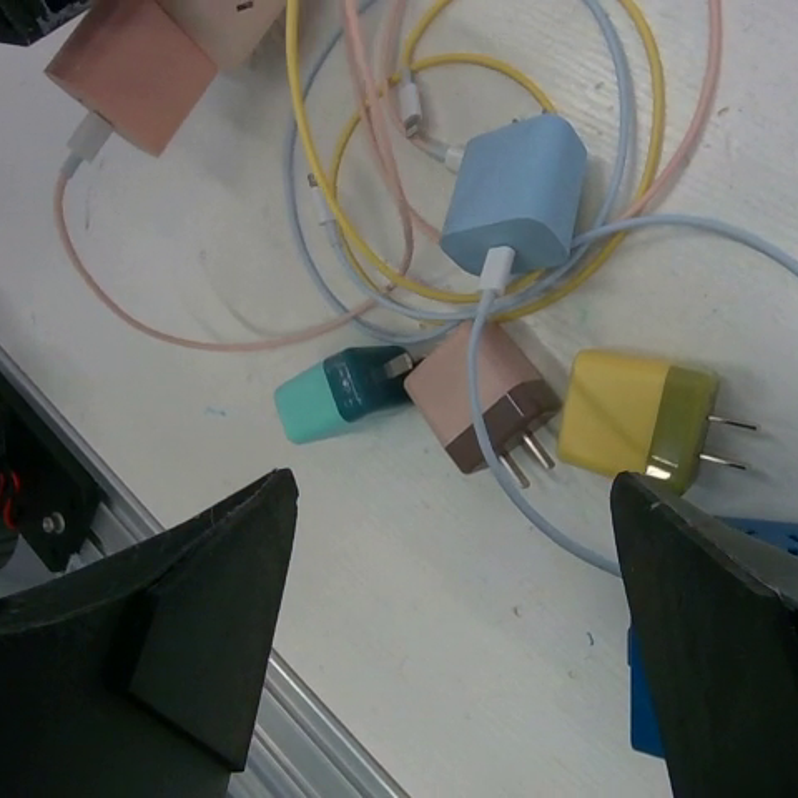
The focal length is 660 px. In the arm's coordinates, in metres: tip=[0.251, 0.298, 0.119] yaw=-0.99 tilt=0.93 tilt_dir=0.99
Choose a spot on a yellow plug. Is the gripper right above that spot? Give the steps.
Yellow plug: at (639, 414)
Where the gripper would land: (570, 451)
Gap right in the picture ≈ 0.023 m
Gap up in the picture ≈ 0.013 m
Picture right, in the arm's axes = (cos(yaw), sin(yaw)) = (cos(-0.99), sin(-0.99)) = (0.549, -0.836)
Picture up, in the arm's axes = (-sin(yaw), cos(yaw)) = (0.836, 0.549)
Move = gap right * picture right + gap up * picture up = 0.023 * (0.549, -0.836) + 0.013 * (0.836, 0.549) = (0.023, -0.012) m
New position = tip + move = (0.251, 0.298) + (0.023, -0.012) = (0.274, 0.286) m
Distance to move = sqrt(0.023^2 + (-0.012)^2) = 0.026 m
Lined up (within 0.02 m)? 0.026 >= 0.02, so no
